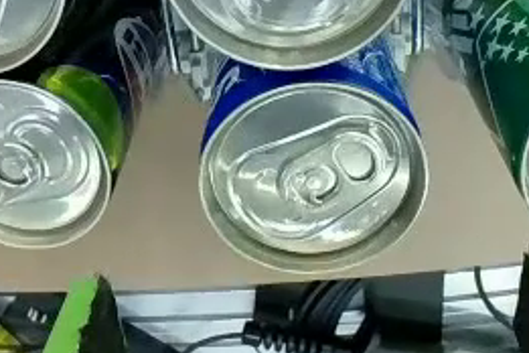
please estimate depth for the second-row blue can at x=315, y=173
162 millimeters
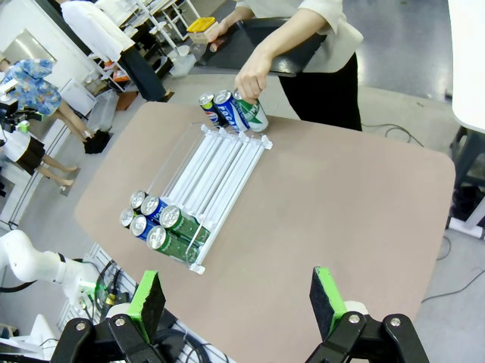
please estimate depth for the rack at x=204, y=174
767 millimeters
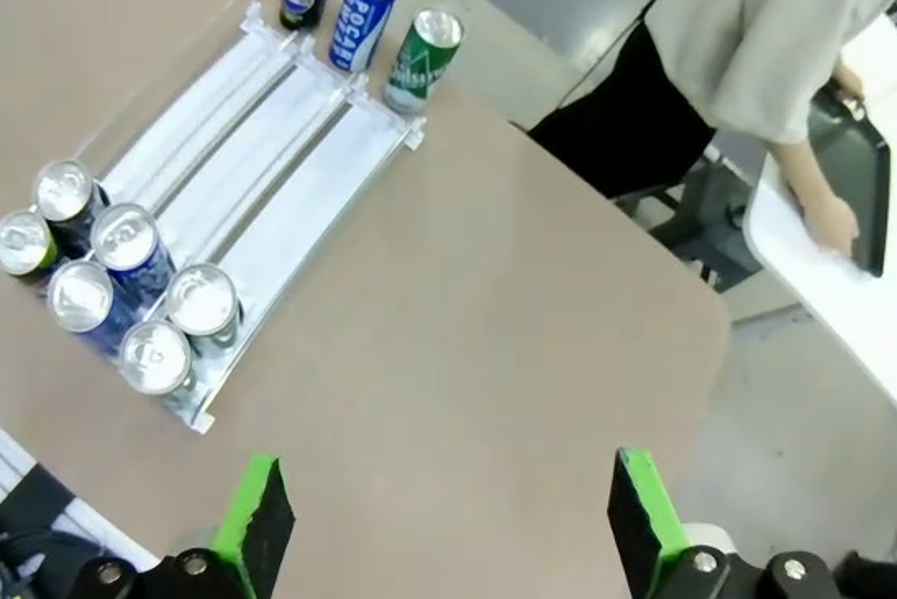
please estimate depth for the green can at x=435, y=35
532 millimeters
